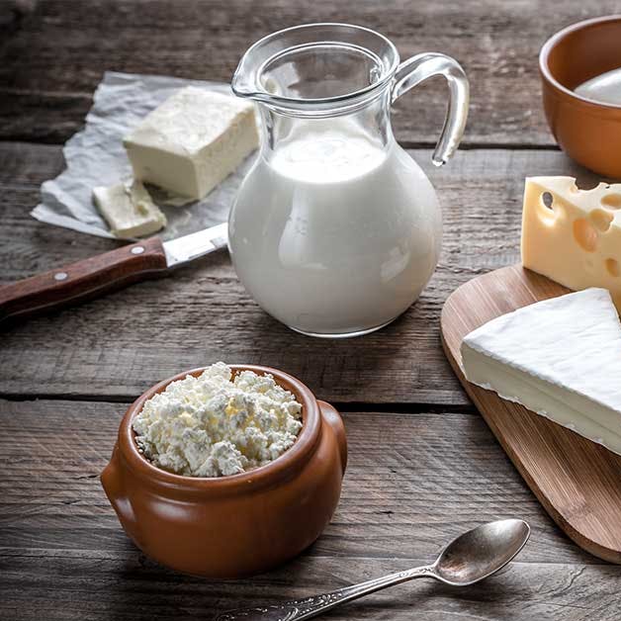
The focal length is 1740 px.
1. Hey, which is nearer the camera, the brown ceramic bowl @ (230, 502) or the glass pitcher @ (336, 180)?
The brown ceramic bowl.
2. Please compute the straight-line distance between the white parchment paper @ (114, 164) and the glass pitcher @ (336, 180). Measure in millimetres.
Roughly 255 mm.
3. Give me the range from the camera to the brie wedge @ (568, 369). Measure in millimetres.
Roughly 849 mm.
